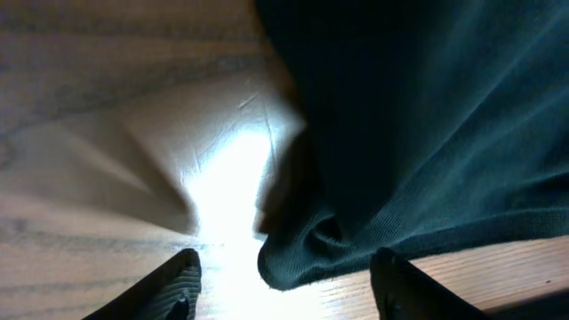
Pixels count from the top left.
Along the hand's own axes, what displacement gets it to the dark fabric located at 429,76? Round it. 4 cm right, 6 cm up, 2 cm forward.
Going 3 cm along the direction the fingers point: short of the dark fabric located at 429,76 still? No.
